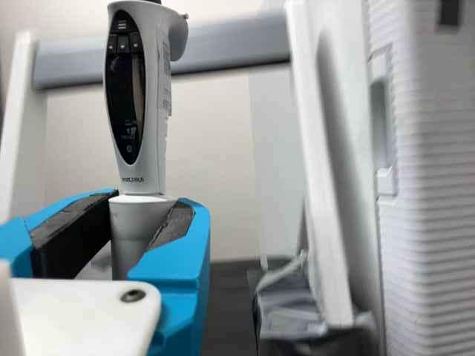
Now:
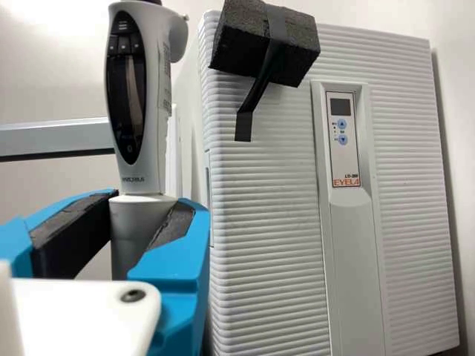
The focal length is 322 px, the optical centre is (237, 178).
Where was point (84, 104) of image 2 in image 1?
hidden
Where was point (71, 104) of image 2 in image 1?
hidden
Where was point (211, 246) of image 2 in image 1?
[394, 192]
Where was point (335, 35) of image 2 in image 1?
out of view
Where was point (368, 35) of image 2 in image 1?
out of view
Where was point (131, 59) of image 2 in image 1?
moved
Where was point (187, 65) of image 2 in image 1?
out of view
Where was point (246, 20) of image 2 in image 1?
out of view
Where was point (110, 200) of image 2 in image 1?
on the gripper
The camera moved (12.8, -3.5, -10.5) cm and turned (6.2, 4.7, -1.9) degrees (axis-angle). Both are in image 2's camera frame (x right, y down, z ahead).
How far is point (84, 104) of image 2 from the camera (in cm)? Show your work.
Same point in image 1: hidden, so can't triangulate
Depth by eye ≈ 111.6 cm
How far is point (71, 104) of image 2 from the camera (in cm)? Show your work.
Same point in image 1: hidden, so can't triangulate
Depth by eye ≈ 111.6 cm
